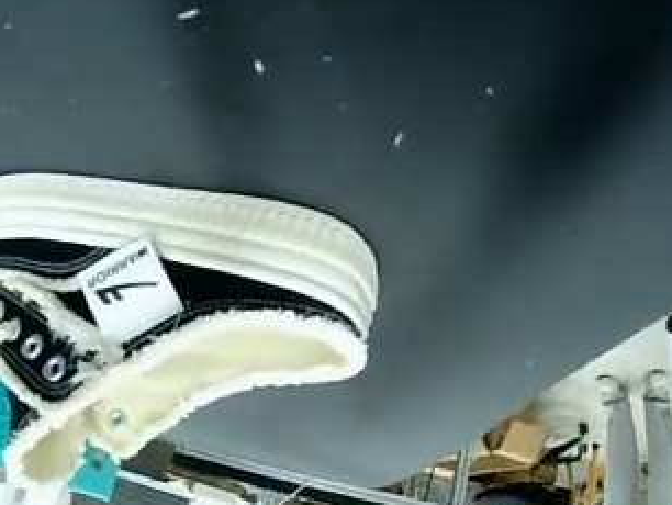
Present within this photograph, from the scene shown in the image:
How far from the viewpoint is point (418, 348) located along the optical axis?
270 mm

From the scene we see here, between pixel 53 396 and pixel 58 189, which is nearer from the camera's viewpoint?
pixel 53 396

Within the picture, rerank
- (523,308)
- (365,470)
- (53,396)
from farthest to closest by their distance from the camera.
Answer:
(365,470) → (523,308) → (53,396)

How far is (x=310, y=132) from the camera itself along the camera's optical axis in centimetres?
15.9

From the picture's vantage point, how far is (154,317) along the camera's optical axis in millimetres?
168

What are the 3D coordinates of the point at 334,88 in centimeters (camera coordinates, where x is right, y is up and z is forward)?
(0.2, 5.3, 14.2)

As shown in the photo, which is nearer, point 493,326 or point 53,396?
point 53,396

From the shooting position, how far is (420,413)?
36.2 centimetres

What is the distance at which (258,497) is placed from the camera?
1.33 meters

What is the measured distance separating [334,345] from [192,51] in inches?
4.86

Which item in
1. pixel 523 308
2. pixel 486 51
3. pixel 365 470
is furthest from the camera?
pixel 365 470

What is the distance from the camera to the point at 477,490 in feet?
7.17

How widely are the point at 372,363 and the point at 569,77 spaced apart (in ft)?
0.75

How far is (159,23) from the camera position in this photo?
127 mm

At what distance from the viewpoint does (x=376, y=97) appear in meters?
0.14

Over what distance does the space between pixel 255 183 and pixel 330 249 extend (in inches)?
1.57

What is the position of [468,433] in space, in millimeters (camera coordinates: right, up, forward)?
(122, -149, 374)

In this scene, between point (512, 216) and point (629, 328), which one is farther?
point (629, 328)

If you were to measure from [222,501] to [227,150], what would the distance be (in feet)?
5.16

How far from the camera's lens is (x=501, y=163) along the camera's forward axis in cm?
15.1

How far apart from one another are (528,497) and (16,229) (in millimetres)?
2516

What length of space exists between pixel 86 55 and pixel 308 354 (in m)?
0.16

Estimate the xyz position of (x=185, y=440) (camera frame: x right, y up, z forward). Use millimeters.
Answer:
(-262, -325, 728)
